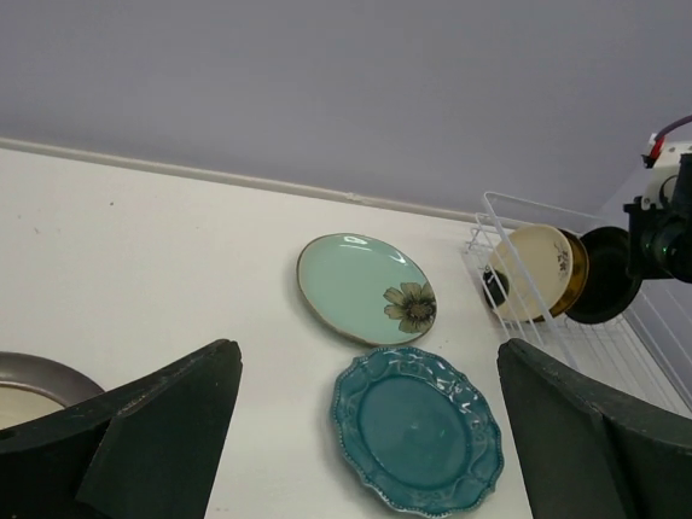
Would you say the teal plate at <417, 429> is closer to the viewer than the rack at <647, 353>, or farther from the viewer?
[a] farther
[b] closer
b
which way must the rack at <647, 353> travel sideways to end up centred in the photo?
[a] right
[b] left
b
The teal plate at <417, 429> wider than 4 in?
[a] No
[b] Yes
b
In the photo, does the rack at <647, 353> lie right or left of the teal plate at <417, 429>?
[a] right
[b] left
a
